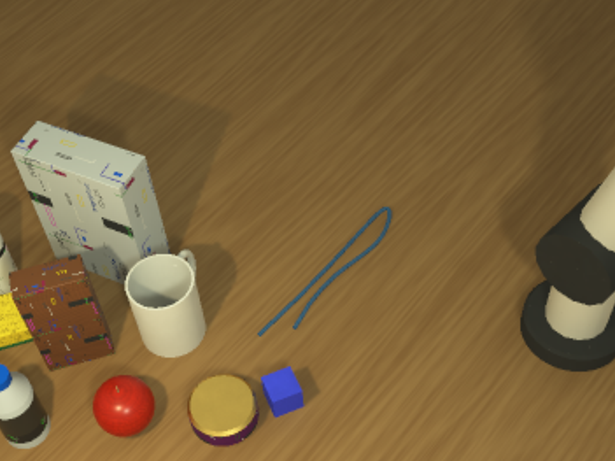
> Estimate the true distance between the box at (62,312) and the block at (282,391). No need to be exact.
11 inches
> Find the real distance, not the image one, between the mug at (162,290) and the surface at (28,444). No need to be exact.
10 inches
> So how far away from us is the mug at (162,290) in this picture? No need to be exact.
48 inches
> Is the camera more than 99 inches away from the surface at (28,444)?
No
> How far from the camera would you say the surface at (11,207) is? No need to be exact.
54 inches
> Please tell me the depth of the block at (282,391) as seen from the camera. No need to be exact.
44 inches
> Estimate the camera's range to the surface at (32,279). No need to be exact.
42 inches
